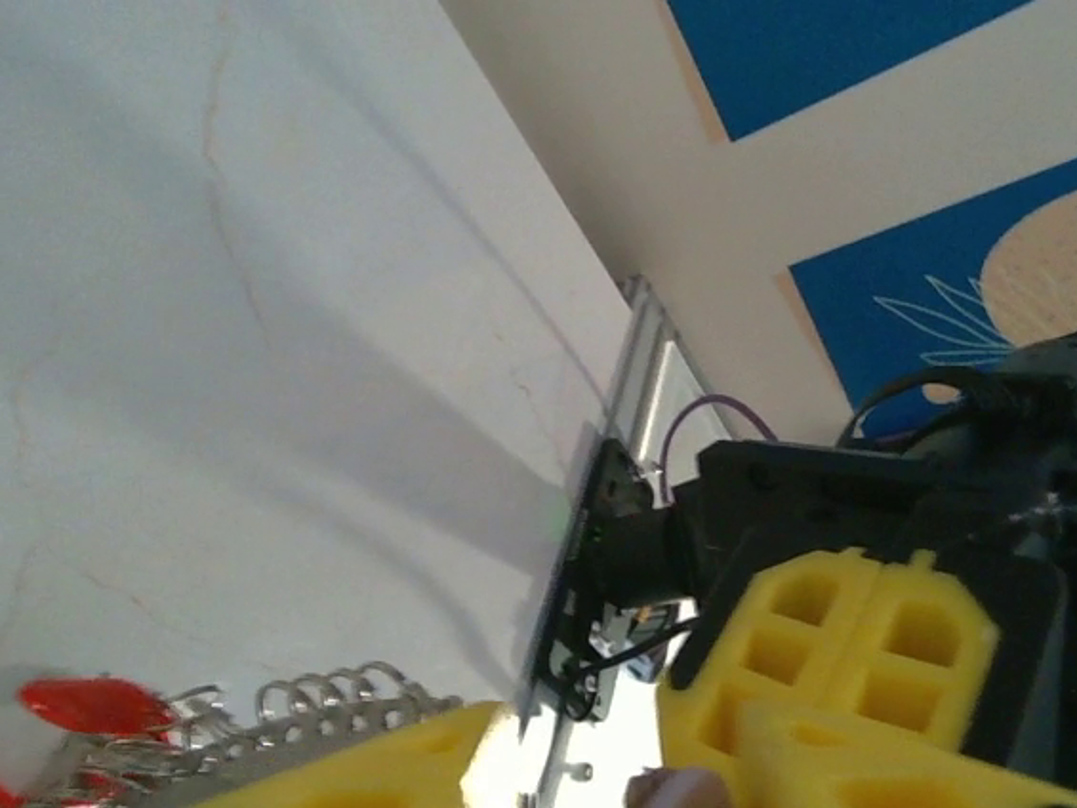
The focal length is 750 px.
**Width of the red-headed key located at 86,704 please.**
1.7 cm.

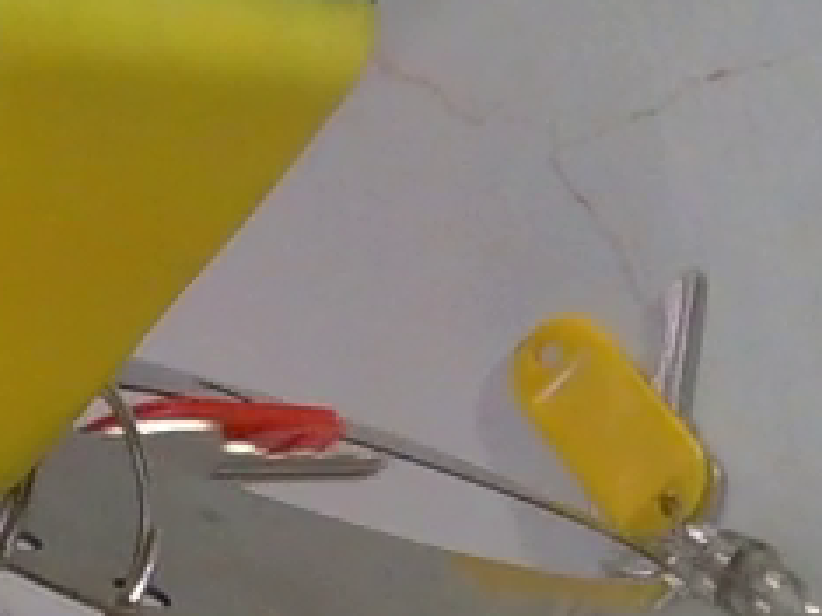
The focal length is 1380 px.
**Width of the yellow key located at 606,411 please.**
2.2 cm.

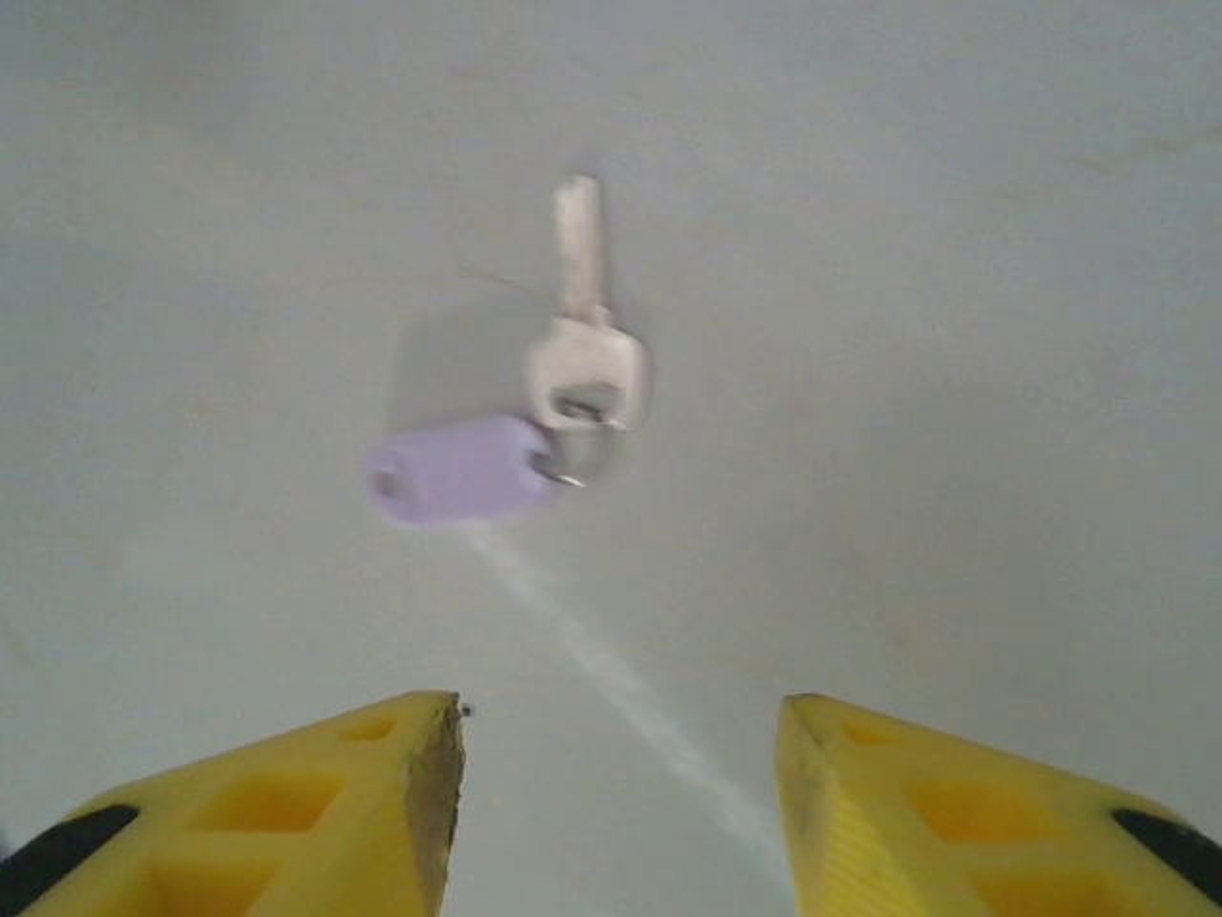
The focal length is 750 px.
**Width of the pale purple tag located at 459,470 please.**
2.1 cm.

